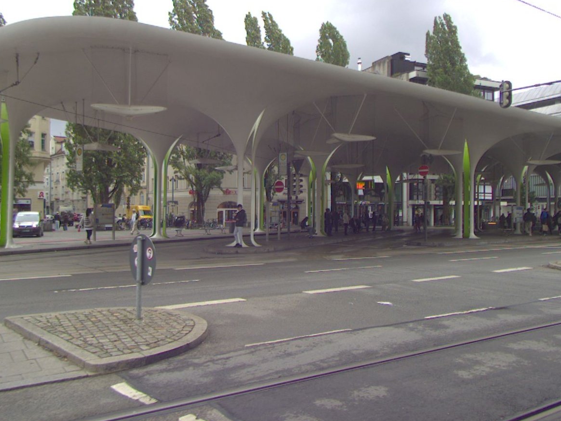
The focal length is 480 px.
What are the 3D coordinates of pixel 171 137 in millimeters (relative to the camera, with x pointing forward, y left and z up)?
(28318, 6621, 4236)

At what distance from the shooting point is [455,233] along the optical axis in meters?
30.6

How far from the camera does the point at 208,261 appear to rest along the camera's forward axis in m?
13.7

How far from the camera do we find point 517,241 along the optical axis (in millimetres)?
25243

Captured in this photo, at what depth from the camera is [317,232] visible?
30070mm

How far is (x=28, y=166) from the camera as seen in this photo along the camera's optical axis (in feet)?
174

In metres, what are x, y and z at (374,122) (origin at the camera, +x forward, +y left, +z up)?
(30.66, -5.80, 5.31)

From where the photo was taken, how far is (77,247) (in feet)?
59.4

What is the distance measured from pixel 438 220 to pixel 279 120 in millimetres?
48609

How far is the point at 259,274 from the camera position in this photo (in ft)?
34.5

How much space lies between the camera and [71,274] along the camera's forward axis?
1027 cm

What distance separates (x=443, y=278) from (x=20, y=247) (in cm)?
1504

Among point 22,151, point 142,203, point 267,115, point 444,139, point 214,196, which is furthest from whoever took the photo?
point 142,203

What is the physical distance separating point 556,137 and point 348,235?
17035 mm

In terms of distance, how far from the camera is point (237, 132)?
20.8 m

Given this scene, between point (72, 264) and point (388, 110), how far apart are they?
21887mm

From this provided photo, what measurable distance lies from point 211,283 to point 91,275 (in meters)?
2.88

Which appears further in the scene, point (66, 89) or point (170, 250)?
point (66, 89)

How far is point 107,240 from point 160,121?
26.7ft

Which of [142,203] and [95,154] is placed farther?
[142,203]

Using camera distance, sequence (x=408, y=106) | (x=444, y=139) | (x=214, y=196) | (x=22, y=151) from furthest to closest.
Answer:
(x=214, y=196) > (x=22, y=151) > (x=444, y=139) > (x=408, y=106)

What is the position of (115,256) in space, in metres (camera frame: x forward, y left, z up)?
(15.41, 5.52, -1.47)
